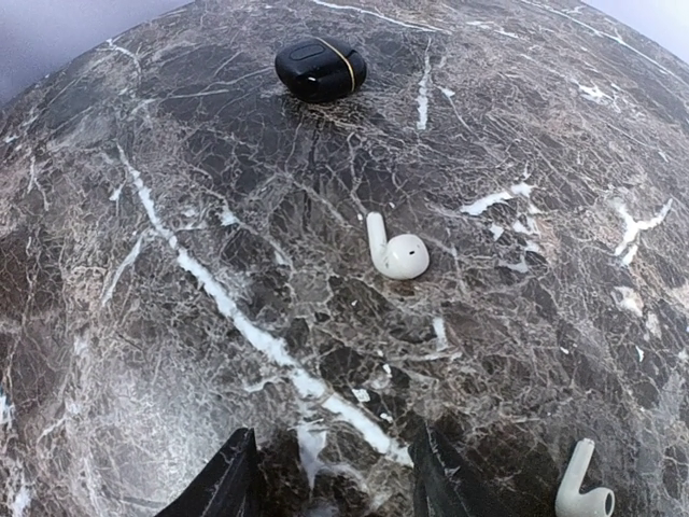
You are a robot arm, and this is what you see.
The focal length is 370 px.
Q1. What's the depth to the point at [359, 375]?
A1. 4.4 inches

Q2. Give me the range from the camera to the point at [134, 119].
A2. 8.0 inches

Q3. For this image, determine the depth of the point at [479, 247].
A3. 5.2 inches

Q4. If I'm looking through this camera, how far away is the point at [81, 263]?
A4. 5.7 inches

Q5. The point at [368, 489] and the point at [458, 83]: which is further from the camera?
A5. the point at [458, 83]

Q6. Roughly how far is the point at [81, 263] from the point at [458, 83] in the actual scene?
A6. 8.8 inches

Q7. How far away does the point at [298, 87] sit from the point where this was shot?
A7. 7.1 inches

